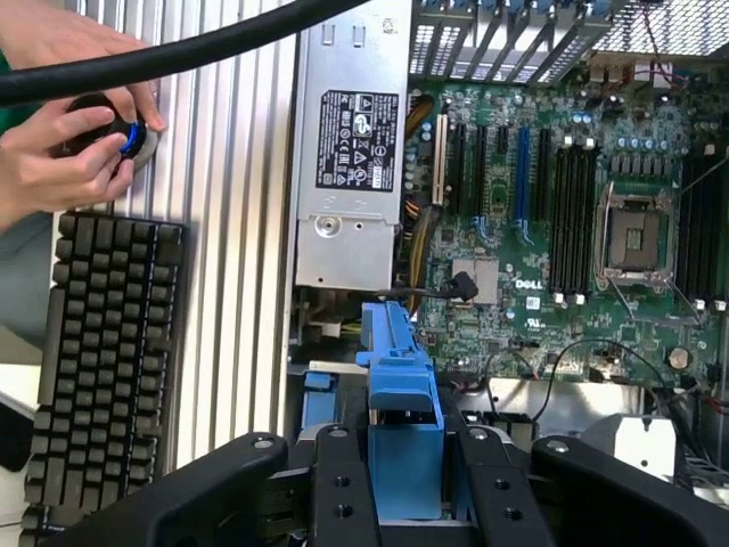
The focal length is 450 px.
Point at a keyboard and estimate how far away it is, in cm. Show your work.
Pixel: (97, 447)
Opposite edges: (41, 377), (166, 393)
Apparent size = sqrt((166 - 41)**2 + (393 - 377)**2) = 126 px
Real size ~ 12.0 cm
Depth = focal length * real size / apparent size = 450 * 12.0 / 126 = 42.9 cm
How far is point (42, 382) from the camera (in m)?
0.43
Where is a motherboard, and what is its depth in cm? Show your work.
Pixel: (581, 225)
Opposite edges: (565, 86), (565, 347)
Apparent size = 347 - 86 = 261 px
Real size ~ 25.8 cm
Depth = focal length * real size / apparent size = 450 * 25.8 / 261 = 44.5 cm
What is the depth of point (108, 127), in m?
0.41
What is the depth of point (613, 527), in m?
0.09
